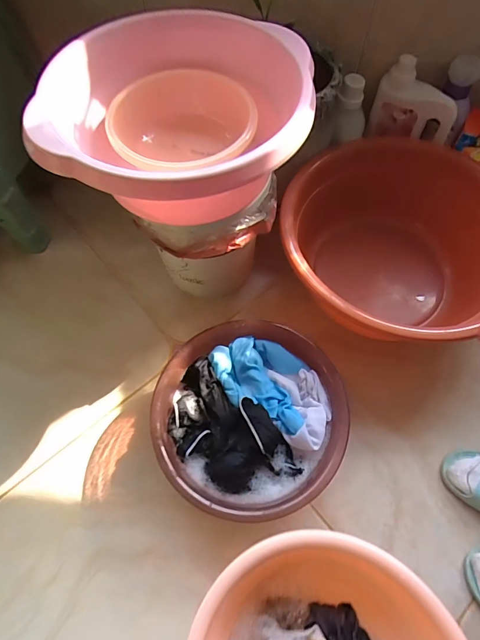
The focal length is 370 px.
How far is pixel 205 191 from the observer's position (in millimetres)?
431

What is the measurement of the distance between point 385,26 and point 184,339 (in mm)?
710

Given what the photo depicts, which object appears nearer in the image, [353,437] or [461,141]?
[353,437]

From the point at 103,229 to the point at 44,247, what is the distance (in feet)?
0.46

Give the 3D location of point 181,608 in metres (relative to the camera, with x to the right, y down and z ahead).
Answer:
(-0.090, 0.444, 0.577)

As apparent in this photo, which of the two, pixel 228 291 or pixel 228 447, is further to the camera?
pixel 228 291

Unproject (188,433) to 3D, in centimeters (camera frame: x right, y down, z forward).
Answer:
(-8.6, 19.1, 62.6)

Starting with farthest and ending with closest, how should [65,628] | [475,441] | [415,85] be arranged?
[415,85] → [475,441] → [65,628]

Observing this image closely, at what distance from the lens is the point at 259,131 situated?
1.908ft

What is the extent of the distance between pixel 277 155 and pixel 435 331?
37.7cm

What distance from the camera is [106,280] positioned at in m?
0.85

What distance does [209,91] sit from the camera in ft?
1.98

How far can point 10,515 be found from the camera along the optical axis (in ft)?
2.07

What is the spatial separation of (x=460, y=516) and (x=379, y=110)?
0.82 metres

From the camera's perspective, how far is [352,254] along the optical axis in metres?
0.88

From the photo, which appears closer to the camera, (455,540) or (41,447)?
(455,540)

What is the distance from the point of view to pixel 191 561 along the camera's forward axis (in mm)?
609

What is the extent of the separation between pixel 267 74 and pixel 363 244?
444 millimetres

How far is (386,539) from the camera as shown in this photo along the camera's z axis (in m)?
0.62

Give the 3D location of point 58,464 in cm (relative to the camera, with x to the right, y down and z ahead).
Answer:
(-32.5, 26.0, 67.1)

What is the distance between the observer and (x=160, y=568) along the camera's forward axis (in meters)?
0.60

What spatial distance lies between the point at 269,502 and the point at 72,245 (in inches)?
27.98

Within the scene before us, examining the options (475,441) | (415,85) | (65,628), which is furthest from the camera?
(415,85)
